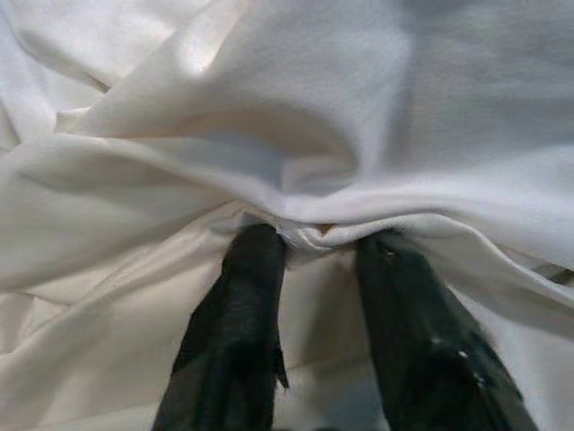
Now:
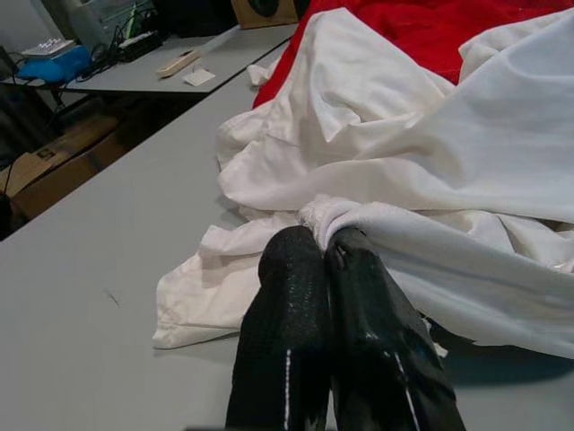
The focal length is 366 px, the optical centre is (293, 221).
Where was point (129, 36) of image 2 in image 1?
out of view
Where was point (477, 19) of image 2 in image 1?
out of view
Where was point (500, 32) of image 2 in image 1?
out of view
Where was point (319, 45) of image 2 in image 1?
out of view
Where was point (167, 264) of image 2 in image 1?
out of view
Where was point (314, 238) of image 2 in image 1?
on the gripper
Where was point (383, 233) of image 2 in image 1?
moved
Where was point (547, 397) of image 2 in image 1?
out of view
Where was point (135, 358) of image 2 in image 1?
out of view
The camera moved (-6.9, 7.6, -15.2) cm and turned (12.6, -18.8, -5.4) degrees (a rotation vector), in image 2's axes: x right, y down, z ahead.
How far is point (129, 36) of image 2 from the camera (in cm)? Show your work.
Match in image 1: out of view, so can't triangulate
Depth ≈ 128.3 cm
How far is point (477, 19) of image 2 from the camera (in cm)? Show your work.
Match in image 1: out of view, so can't triangulate
Depth ≈ 30.9 cm
